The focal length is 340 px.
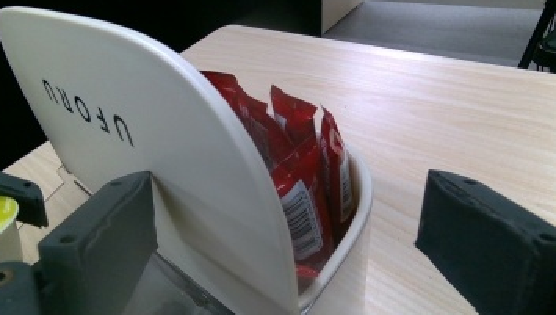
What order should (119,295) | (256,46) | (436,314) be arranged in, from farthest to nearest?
(256,46), (436,314), (119,295)

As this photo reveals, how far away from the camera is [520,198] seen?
10.41 inches

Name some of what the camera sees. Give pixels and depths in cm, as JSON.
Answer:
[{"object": "lid", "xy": [122, 137], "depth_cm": 9.1}]

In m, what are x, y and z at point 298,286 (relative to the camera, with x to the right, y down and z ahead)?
(0.006, 0.039, 0.102)

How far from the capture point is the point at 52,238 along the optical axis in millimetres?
58

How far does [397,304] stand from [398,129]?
0.577ft

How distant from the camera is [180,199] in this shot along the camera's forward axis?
0.283 feet

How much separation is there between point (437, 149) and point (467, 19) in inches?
67.78

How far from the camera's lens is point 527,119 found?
1.055 feet

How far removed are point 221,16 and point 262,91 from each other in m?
0.72

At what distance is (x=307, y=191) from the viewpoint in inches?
4.58

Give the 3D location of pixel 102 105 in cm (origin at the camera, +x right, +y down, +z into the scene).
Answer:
(-5.6, -1.6, 10.5)

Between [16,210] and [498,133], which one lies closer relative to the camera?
[16,210]

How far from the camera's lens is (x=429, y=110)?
0.35m

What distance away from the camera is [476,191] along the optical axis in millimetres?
83

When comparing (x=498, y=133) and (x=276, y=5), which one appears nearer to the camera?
(x=498, y=133)

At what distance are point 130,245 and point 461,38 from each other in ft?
6.04

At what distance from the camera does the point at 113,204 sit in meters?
0.07
